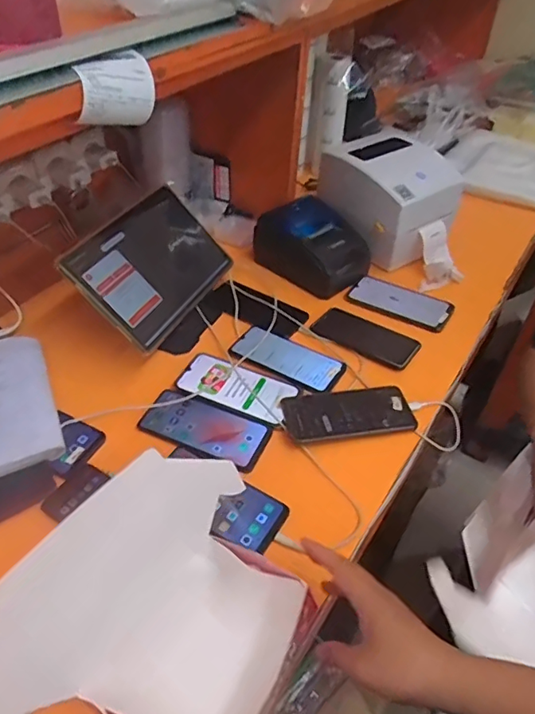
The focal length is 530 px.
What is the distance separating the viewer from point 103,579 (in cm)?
45.6

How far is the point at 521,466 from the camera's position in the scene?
31.60 inches

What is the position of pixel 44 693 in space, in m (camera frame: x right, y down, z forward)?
(-0.171, 0.259, 0.406)

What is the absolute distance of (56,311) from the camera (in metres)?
0.833

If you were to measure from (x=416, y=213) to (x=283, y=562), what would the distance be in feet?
2.023

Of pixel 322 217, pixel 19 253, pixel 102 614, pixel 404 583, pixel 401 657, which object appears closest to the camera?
pixel 401 657

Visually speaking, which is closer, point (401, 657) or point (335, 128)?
point (401, 657)

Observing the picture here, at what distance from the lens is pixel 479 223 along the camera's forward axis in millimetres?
1163

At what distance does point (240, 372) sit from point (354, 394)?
16.3 centimetres

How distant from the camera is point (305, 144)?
1194 mm

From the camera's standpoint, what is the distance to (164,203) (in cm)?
82.1

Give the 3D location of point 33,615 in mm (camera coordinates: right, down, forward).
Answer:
(-186, 205, 419)

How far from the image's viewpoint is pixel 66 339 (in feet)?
2.665

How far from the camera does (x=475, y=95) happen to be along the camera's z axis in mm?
1337

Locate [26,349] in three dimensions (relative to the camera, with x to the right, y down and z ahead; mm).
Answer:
(-330, -10, 725)

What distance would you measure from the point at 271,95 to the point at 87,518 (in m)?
0.733

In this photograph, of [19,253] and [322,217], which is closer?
[19,253]

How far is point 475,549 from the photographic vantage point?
2.236 feet

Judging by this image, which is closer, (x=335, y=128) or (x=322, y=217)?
(x=322, y=217)

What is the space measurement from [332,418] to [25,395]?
391 millimetres

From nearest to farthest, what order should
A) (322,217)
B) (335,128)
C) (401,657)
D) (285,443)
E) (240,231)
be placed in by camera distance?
1. (401,657)
2. (285,443)
3. (322,217)
4. (240,231)
5. (335,128)

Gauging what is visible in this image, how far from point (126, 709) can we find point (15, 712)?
0.083m

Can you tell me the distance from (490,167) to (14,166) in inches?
39.92
